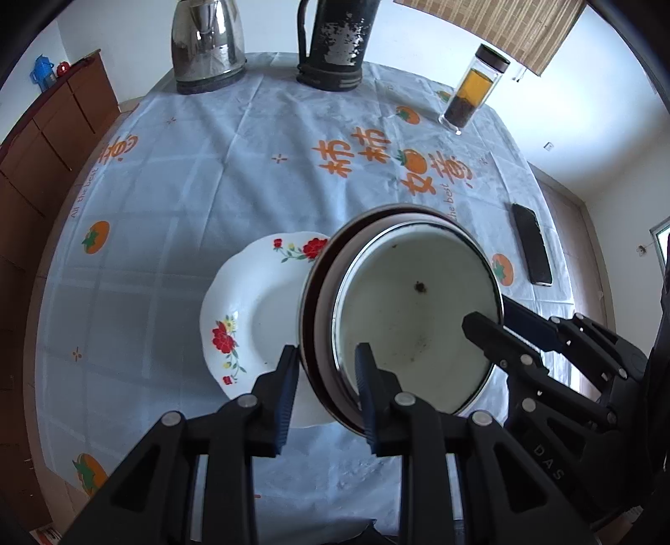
1. Which sits in front relative to the camera, the point at (391, 470) or the dark brown plate seen at (310, 302)? Reply in plain English.
Should be the dark brown plate seen at (310, 302).
2. Where along the depth axis is the black phone seen at (532, 243), counting from the camera? Use meters. Reply in plain English.
Around 0.355 m.
3. Which is closest to the camera between the point at (351, 332) and the tablecloth seen at (210, 189)? Reply in plain English.
The point at (351, 332) is in front.
